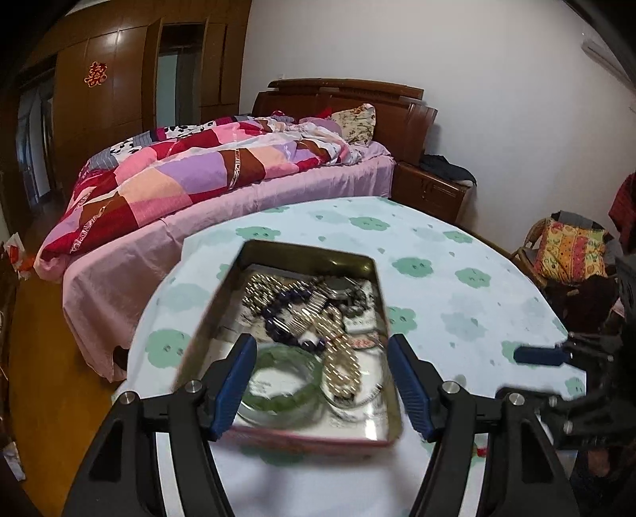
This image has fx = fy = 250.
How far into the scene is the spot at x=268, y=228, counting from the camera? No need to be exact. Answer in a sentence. In this image, the depth of the spot at x=268, y=228 is roughly 36 cm.
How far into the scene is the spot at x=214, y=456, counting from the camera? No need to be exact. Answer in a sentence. In this image, the depth of the spot at x=214, y=456 is roughly 12 cm.
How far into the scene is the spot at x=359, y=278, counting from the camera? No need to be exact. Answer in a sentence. In this image, the depth of the spot at x=359, y=278 is roughly 28 cm.
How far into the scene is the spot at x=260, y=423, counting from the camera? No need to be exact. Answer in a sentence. In this image, the depth of the spot at x=260, y=423 is roughly 14 cm.
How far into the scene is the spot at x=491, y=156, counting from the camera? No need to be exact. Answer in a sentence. In this image, the depth of the spot at x=491, y=156 is roughly 131 cm.
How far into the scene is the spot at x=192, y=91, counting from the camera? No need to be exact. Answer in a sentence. In this image, the depth of the spot at x=192, y=91 is roughly 216 cm.
